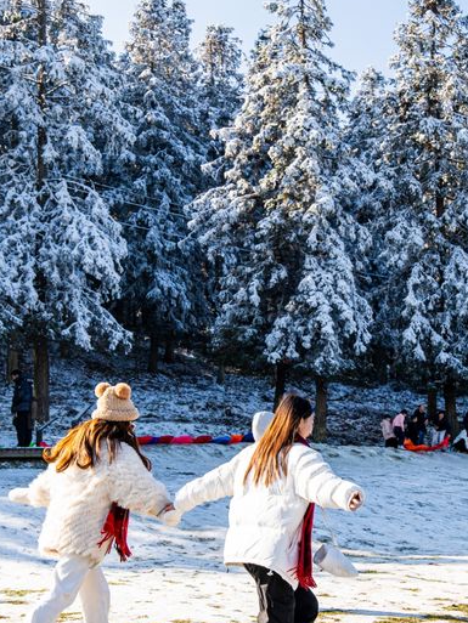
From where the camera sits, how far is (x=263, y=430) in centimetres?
478

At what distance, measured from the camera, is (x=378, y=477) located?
18680 millimetres

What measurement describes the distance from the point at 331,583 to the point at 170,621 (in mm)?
2643

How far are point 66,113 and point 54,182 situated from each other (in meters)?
2.12

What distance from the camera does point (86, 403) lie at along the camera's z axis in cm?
2926

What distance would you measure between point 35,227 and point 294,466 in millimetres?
21337

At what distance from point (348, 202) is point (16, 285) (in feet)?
34.4

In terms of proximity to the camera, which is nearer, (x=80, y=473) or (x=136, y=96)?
(x=80, y=473)

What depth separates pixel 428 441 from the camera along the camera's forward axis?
2717 centimetres

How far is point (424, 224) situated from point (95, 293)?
10.9 meters

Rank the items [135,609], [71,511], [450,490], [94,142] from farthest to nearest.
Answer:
[94,142]
[450,490]
[135,609]
[71,511]

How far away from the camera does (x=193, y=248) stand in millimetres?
35697

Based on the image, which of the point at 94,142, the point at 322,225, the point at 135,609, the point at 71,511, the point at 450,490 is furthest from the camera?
the point at 94,142

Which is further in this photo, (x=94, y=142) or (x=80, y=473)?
(x=94, y=142)

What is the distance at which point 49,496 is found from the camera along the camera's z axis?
5126mm

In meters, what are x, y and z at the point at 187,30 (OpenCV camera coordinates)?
(-2.37, -14.40, 43.63)

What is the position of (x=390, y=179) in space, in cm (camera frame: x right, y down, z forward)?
(524, -440, 2782)

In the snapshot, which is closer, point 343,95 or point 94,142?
point 343,95

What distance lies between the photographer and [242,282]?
26.3 meters

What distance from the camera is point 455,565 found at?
1031 cm

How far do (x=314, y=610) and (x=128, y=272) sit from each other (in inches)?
1233

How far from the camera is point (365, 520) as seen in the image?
44.7 feet

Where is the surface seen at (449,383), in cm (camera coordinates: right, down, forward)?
(701, 234, 2663)
